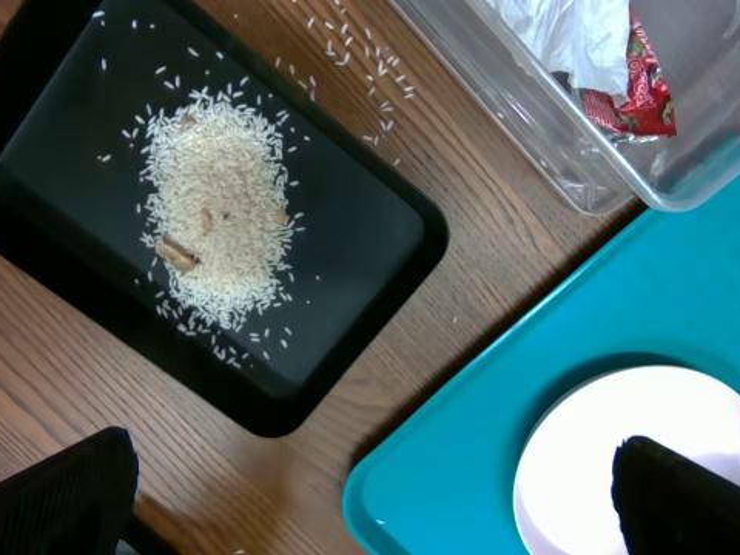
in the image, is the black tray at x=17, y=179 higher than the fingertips Yes
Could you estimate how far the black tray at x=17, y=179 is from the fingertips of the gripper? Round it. Roughly 34 centimetres
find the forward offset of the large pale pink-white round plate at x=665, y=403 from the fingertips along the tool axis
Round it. Roughly 21 centimetres
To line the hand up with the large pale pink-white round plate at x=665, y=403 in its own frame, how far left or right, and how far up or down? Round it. 20 centimetres to the right / 16 centimetres down
